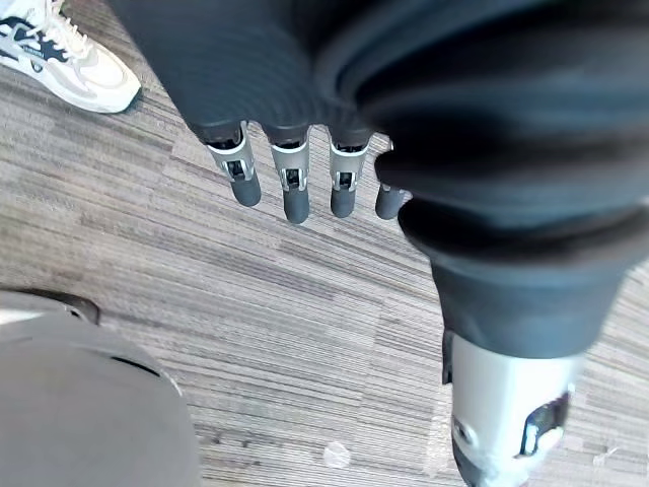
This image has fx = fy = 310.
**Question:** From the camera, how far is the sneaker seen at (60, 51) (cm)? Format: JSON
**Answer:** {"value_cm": 45.9}

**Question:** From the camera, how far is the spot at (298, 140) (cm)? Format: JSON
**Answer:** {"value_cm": 13.6}

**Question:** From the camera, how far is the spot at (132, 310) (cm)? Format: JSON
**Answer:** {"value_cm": 48.4}

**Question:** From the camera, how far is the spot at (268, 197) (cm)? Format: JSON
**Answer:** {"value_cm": 57.7}

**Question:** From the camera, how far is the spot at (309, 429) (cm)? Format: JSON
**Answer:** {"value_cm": 56.7}

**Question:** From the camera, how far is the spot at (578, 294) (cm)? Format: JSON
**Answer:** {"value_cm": 5.9}

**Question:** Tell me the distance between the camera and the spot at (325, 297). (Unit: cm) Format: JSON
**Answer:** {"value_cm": 59.7}

